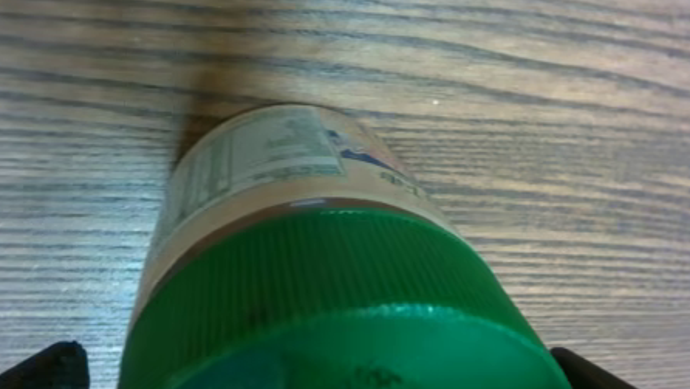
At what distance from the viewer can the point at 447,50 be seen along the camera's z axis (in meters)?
0.13

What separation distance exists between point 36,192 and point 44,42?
39 millimetres

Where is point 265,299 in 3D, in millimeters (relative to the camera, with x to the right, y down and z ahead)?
(-10, 13, 60)

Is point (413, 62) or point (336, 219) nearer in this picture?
point (336, 219)

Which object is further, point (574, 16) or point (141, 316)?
point (574, 16)

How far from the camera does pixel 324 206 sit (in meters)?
0.07

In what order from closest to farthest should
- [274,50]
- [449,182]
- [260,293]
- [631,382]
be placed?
[260,293]
[274,50]
[449,182]
[631,382]

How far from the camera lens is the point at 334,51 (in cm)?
12.5

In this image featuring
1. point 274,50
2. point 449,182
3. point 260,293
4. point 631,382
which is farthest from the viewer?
point 631,382

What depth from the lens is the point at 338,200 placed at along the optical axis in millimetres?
77

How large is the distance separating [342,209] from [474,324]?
0.02 m

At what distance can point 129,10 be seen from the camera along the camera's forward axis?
4.38 inches

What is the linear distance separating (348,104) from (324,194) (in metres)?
0.06

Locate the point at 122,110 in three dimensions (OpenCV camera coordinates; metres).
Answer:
(-0.055, -0.021, 0.120)

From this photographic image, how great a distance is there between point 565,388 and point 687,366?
0.581 feet

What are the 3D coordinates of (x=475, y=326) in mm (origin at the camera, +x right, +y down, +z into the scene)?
(16, 16, 62)

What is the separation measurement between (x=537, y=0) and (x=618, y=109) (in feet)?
0.14

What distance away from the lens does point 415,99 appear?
0.444 ft

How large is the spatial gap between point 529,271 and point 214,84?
11.7 cm

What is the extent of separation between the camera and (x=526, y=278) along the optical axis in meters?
0.17

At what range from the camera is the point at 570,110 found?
14.7 cm

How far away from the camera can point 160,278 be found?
0.252 ft
